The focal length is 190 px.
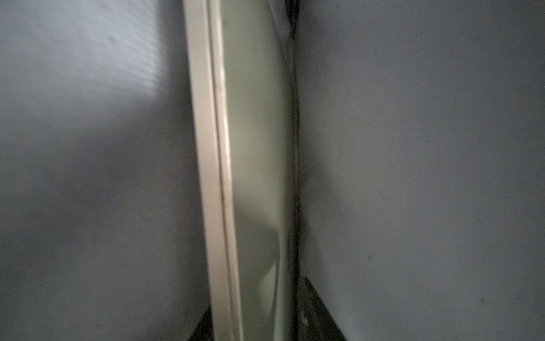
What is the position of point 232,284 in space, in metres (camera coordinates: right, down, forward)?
(-0.010, 0.029, 0.054)

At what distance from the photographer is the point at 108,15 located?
5.3cm

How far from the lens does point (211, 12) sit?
4.6 centimetres

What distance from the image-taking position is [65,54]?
0.157ft

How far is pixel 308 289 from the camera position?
82mm

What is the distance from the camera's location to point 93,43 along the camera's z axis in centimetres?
5.2

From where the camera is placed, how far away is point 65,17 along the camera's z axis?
47 millimetres

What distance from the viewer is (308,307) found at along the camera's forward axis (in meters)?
0.073

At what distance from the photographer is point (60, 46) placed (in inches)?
1.85

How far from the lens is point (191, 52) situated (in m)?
0.048
